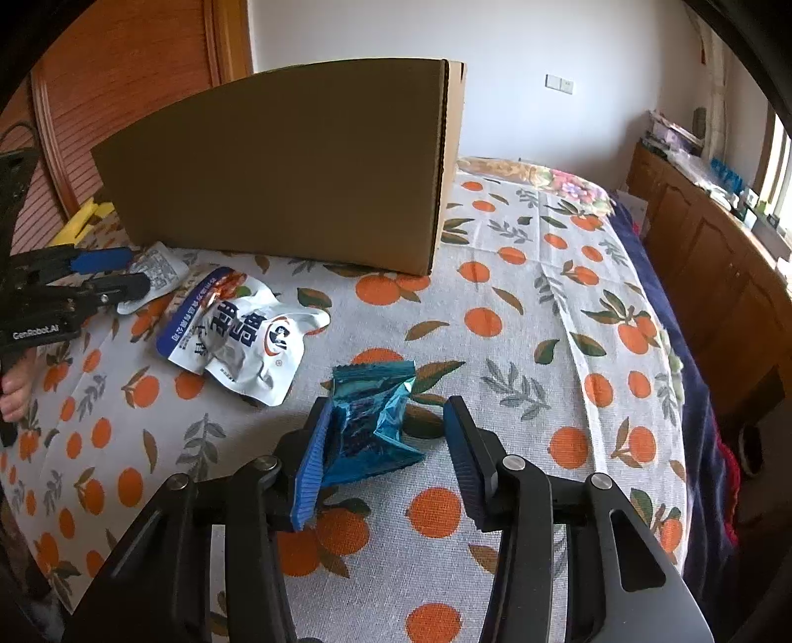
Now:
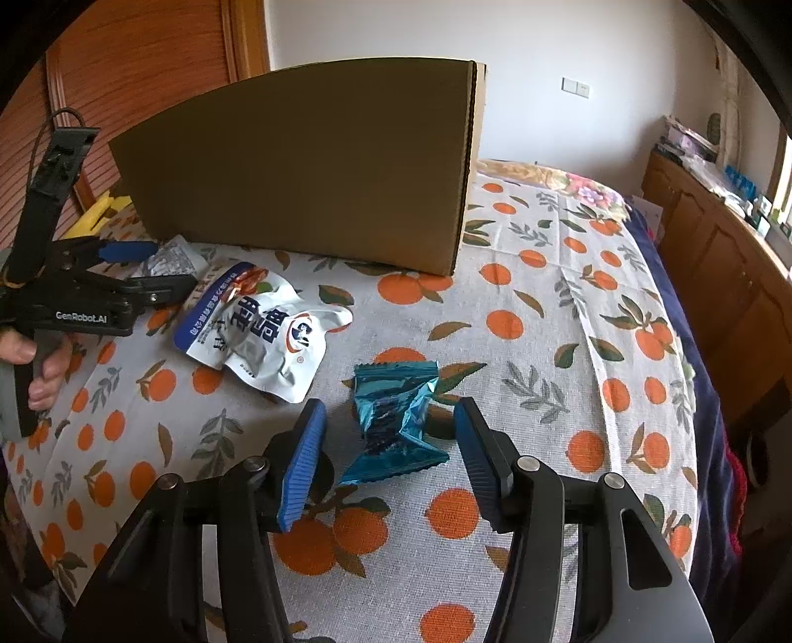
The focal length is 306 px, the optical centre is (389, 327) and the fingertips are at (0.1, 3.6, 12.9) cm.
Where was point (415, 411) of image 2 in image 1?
[391, 411]
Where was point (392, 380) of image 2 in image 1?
[370, 381]
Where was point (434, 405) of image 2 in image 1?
[412, 405]
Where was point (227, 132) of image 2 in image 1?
[207, 138]
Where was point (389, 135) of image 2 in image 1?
[363, 137]
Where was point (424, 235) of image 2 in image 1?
[401, 236]
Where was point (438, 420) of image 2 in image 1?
[420, 420]
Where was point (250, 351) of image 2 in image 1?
[230, 355]
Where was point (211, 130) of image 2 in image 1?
[191, 136]
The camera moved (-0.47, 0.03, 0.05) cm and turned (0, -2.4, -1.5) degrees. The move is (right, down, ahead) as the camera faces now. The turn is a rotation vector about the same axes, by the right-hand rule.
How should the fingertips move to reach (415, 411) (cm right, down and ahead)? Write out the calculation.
Match in image 1: (391, 411)
Lens distortion: small
Without the rotation = (391, 411) rotated by (0, 2.4, 1.5) degrees = (402, 411)
Disparity in x = 402 - 415 = -13 px
Pixels from centre = 402 - 389 = 13 px
Depth = (focal length · move right - pixels from centre · move ahead) / disparity = (306 · (-0.47) - 13 · 0.05) / (-13) = (-143.82 - 0.65) / (-13) = -144.47 / (-13) = 11.1 cm
Right of the camera = (x - centre x) · depth / focal length = (415 - 389) · 11.1 / 306 = 0.9 cm
Down from the camera = (y - centre y) · depth / focal length = (411 - 327) · 11.1 / 306 = 3.0 cm
From the fingertips = (right, down, depth) - fingertips = (0.9, 3.0, 11.1) - (0.1, 3.6, 12.9) = (0.8, -0.6, -1.8) cm
Between the fingers? yes
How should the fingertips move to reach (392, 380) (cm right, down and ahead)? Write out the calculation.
Match in image 1: (370, 381)
Lens distortion: small
Without the rotation = (370, 381) rotated by (0, 2.4, 1.5) degrees = (381, 381)
Disparity in x = 381 - 392 = -11 px
Pixels from centre = 381 - 389 = -8 px
Depth = (focal length · move right - pixels from centre · move ahead) / disparity = (306 · (-0.47) - (-8) · 0.05) / (-11) = (-143.82 - (-0.4)) / (-11) = -143.42 / (-11) = 13.0 cm
Right of the camera = (x - centre x) · depth / focal length = (392 - 389) · 13.0 / 306 = 0.1 cm
Down from the camera = (y - centre y) · depth / focal length = (380 - 327) · 13.0 / 306 = 2.3 cm
From the fingertips = (right, down, depth) - fingertips = (0.1, 2.3, 13.0) - (0.1, 3.6, 12.9) = (0.0, -1.3, 0.1) cm
Between the fingers? maybe
